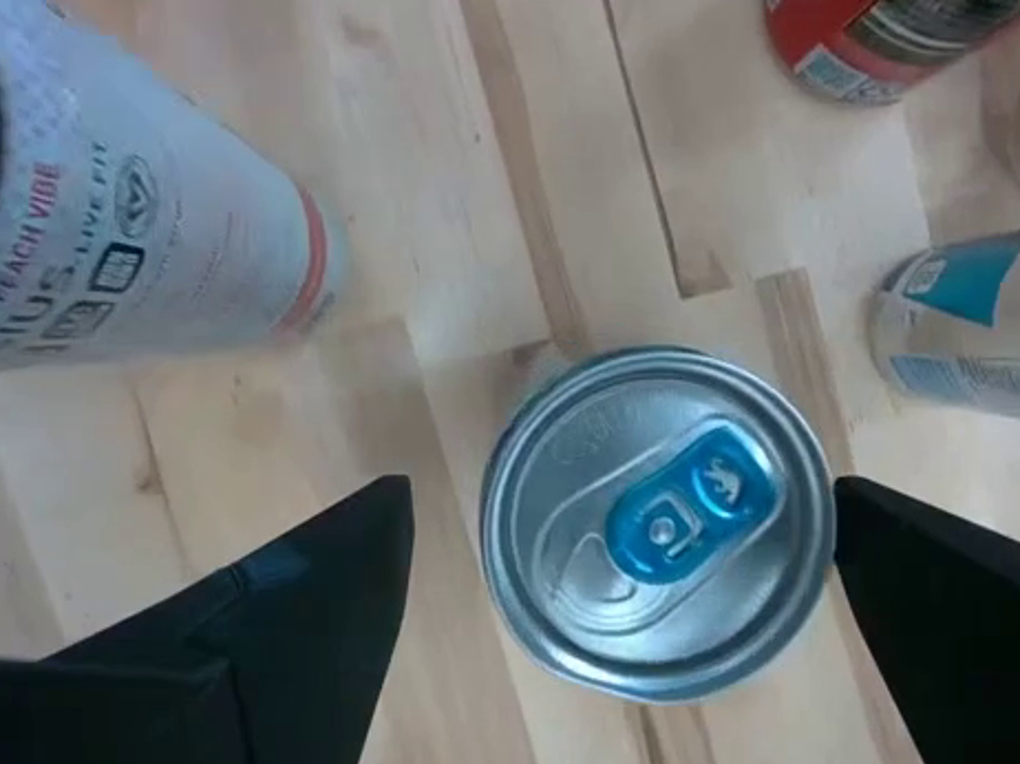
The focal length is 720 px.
If the lens is focused on the red can near <857, 47>, should I tell the photographer to turn the focus nearer or farther to sharpen the silver canned beverage near <661, 515>?
nearer

In which direction, left or right, would the red can near <857, 47> travel across the frame if it were brought toward the middle?
left

